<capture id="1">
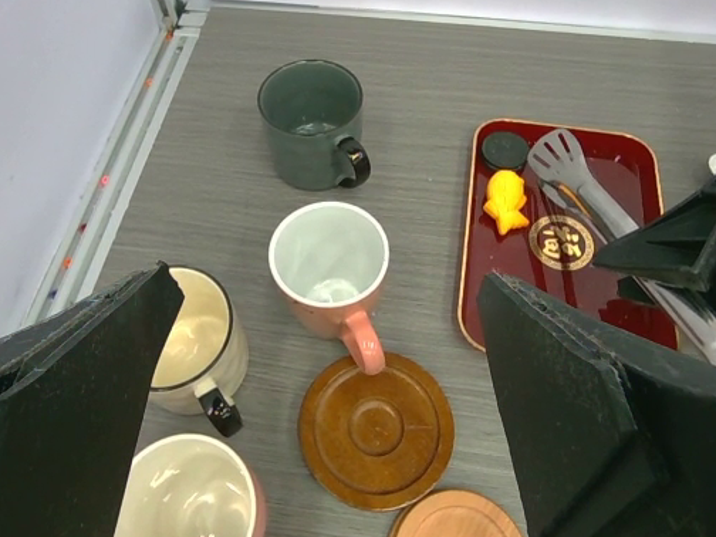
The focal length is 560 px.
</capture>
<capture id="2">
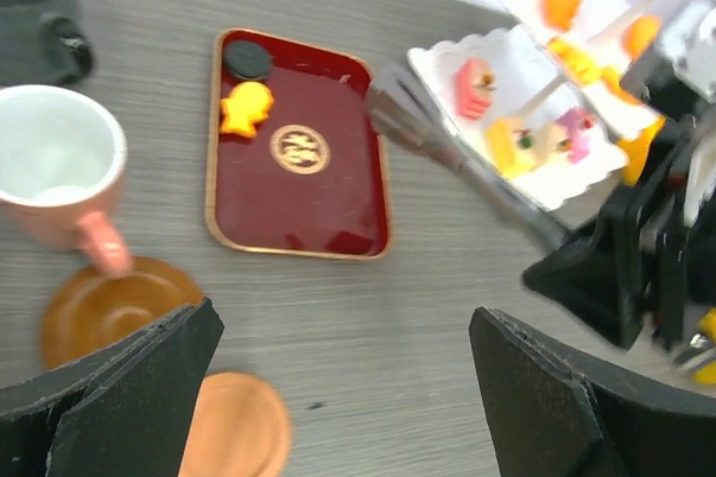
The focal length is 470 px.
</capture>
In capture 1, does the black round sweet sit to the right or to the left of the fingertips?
Right.
